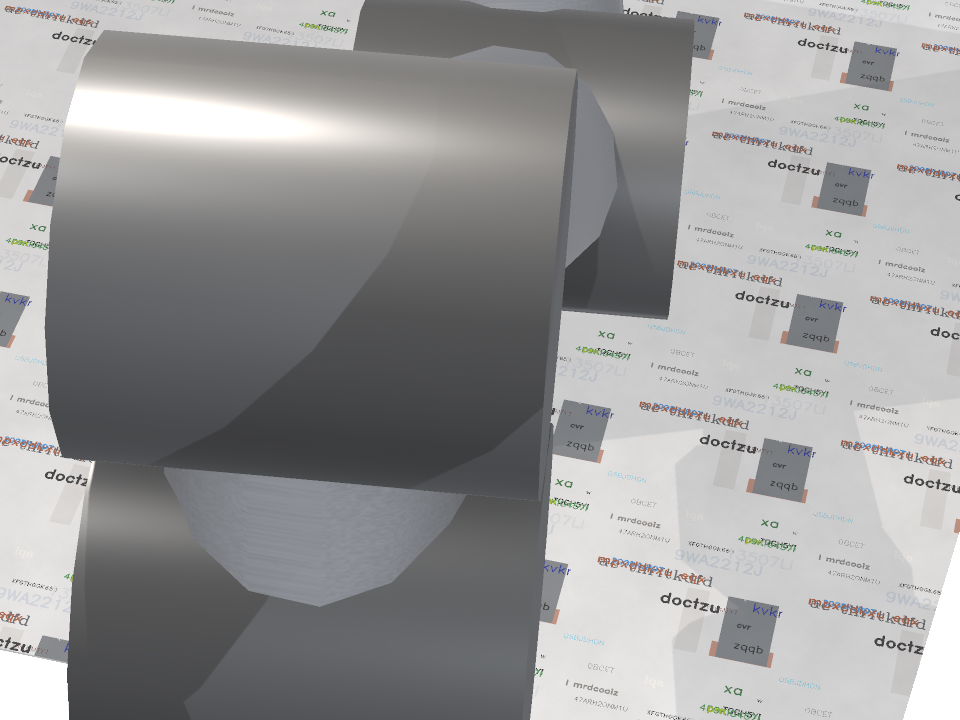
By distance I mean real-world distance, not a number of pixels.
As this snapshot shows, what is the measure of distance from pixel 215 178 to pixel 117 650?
0.130 meters

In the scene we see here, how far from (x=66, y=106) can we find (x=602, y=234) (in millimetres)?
1458

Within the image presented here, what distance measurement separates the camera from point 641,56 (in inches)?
37.21

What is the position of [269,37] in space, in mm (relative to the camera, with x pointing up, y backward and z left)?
(268, -2401, 175)

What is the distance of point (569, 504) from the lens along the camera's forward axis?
207.1cm

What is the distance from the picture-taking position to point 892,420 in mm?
2131

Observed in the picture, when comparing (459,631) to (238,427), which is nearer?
(238,427)

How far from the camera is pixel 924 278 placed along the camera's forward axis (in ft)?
7.317

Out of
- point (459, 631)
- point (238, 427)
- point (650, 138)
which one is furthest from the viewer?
point (650, 138)

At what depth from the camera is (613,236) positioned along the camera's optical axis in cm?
93.9

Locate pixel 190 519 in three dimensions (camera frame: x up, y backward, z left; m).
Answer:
(-0.038, -0.695, 0.070)

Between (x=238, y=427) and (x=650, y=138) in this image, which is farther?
(x=650, y=138)

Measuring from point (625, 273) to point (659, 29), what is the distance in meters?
0.083

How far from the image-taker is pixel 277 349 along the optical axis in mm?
633

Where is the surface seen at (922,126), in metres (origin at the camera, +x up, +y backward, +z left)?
(0.189, -2.346, -0.359)

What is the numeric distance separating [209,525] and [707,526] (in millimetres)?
1391

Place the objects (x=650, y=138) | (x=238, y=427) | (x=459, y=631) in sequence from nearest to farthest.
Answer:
1. (x=238, y=427)
2. (x=459, y=631)
3. (x=650, y=138)

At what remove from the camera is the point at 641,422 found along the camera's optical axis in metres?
2.125

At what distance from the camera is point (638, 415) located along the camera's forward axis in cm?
212.9

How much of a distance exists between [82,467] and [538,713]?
388 mm

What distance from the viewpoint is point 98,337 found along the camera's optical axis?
635 mm

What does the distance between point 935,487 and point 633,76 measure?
1.198 meters

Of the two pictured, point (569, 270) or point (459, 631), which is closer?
point (459, 631)
